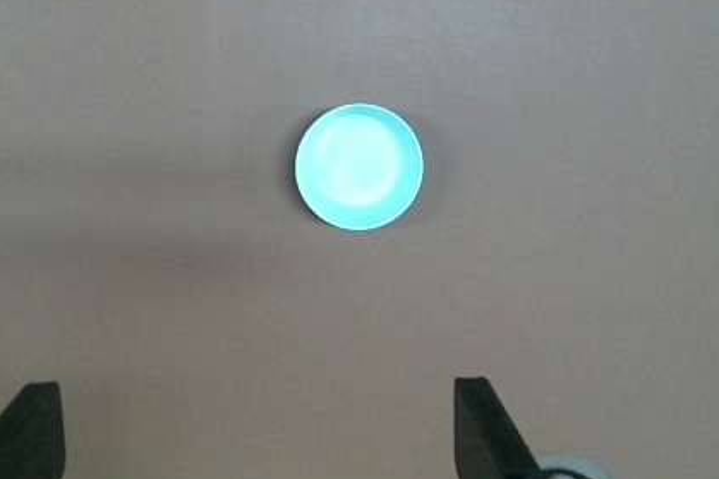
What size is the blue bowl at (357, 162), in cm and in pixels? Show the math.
Physical size ≈ 12.3 cm
Edge pixels: (359, 103), (359, 229)
Apparent size = 229 − 103 = 126 px
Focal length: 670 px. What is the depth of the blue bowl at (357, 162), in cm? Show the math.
Distance from the camera = focal length × physical size / apparent size = 670 × 12.3 / 126 = 65.4 cm
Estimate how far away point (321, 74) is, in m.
0.66
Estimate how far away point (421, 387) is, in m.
0.70
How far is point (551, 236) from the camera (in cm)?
68.1
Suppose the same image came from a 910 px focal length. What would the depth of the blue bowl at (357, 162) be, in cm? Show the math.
Distance from the camera = focal length × physical size / apparent size = 910 × 12.3 / 126 = 88.8 cm
